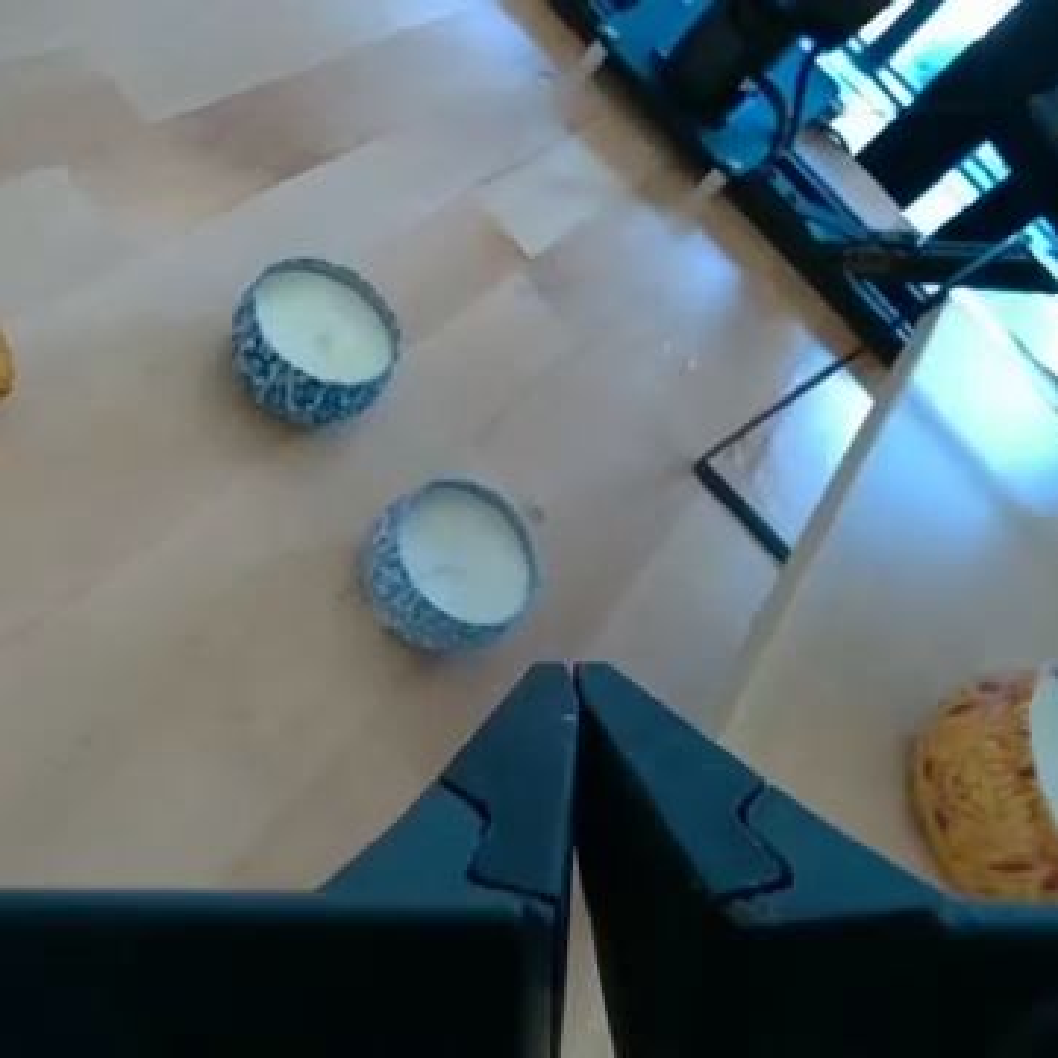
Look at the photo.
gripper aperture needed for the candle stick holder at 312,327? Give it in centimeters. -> 6.1 centimeters
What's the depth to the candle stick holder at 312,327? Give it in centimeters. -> 35.8 centimeters
